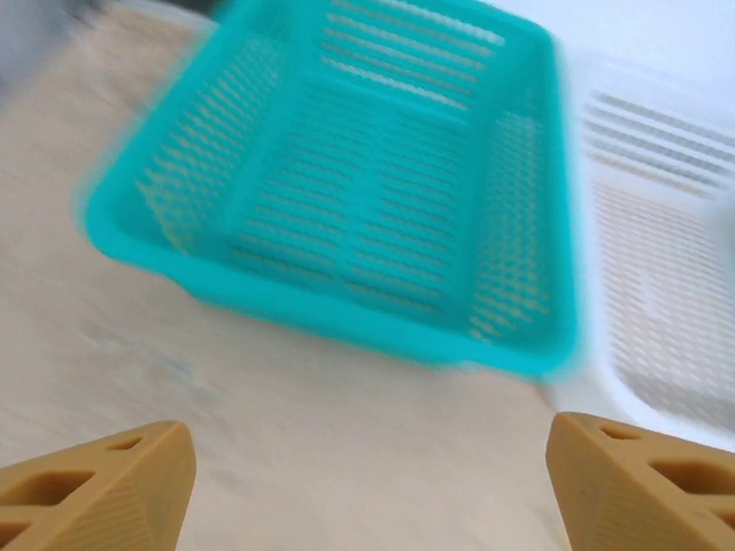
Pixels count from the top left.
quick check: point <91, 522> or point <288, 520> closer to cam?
Point <91, 522>.

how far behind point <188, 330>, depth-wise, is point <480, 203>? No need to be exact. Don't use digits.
Ninety-two millimetres.

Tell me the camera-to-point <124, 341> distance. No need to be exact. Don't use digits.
Two hundred eighty-five millimetres.

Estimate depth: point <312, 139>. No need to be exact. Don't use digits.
Four hundred eight millimetres.

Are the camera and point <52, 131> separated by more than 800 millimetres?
Nope.

